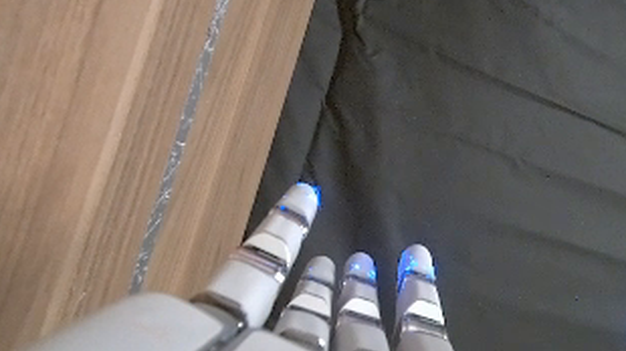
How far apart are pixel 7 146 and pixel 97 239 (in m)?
0.085

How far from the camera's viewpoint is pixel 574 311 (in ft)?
1.828

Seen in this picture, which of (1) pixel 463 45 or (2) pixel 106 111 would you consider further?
(1) pixel 463 45

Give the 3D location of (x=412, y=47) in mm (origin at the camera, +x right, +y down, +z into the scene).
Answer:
(141, -160, 631)

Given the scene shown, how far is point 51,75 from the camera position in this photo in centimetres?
22.0

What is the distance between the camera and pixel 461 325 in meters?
0.564

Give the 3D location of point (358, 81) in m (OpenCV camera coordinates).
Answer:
(0.066, -0.114, 0.630)

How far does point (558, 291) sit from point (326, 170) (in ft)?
1.182

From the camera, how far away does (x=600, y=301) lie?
557mm

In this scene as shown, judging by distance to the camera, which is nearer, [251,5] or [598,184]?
[251,5]

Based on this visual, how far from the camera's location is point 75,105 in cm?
23.7

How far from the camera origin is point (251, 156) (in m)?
0.529

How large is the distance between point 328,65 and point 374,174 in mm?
147

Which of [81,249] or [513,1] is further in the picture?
[513,1]

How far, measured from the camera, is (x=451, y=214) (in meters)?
0.590

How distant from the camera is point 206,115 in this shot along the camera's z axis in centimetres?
38.5

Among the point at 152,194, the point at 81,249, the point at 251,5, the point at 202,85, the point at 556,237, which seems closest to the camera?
the point at 81,249

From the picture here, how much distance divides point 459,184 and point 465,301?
5.90 inches

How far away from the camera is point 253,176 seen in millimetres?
559

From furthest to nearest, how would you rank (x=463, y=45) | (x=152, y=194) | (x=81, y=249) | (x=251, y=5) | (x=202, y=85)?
1. (x=463, y=45)
2. (x=251, y=5)
3. (x=202, y=85)
4. (x=152, y=194)
5. (x=81, y=249)

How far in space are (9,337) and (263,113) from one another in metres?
0.348

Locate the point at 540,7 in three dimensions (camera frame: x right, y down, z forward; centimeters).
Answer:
(32.6, -22.4, 63.0)
